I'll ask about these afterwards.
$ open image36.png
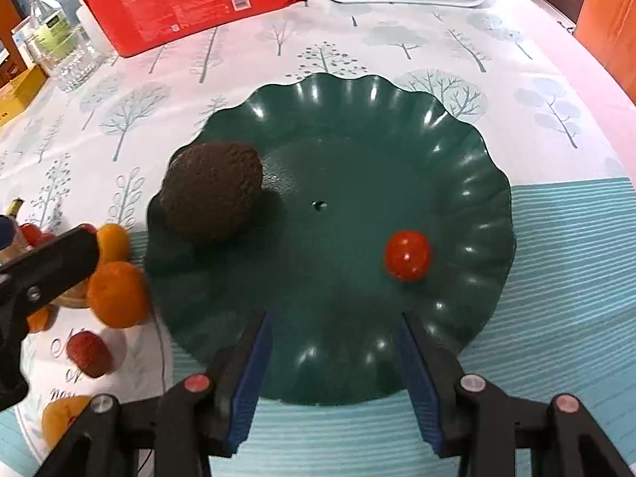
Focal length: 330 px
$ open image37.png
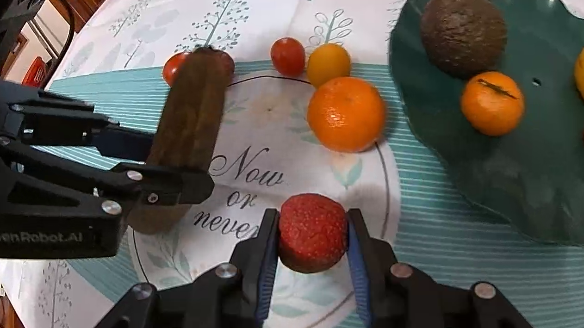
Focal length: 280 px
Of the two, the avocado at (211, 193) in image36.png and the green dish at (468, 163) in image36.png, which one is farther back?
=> the green dish
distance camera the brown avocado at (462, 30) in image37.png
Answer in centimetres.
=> 13.9 centimetres
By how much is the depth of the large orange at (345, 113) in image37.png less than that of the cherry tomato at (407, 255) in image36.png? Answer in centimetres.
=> 2.6 centimetres
